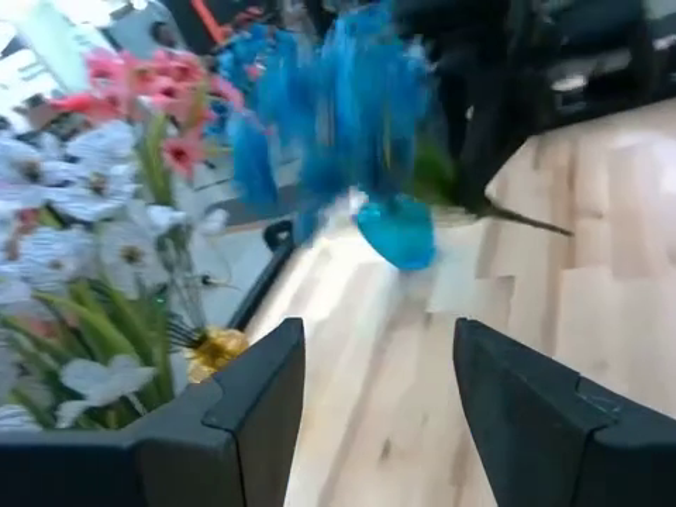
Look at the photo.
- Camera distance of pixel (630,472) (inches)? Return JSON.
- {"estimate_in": 2.0}
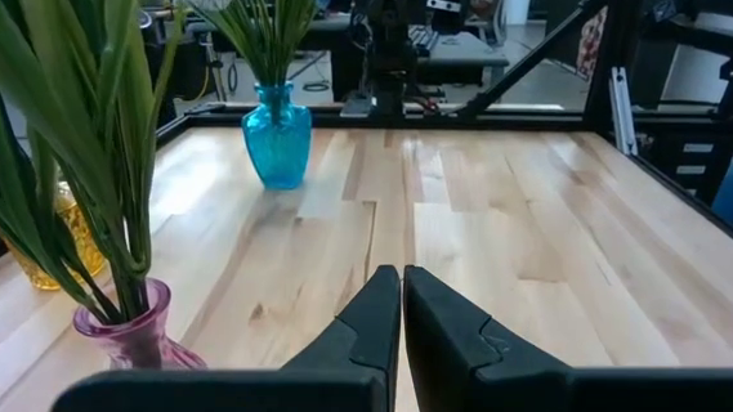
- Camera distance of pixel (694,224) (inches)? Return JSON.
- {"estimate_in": 17.5}
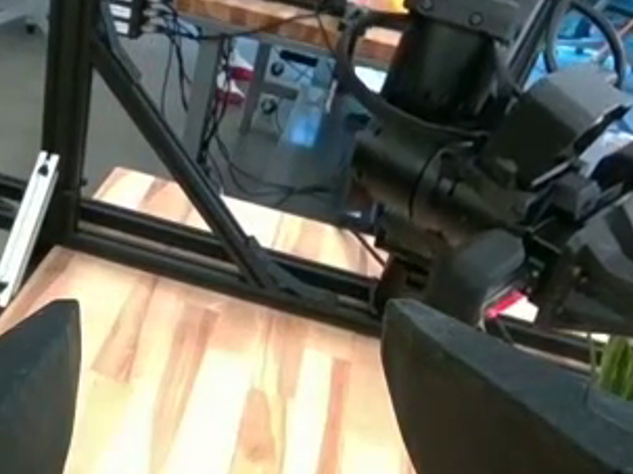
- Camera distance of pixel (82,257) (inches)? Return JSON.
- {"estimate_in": 26.7}
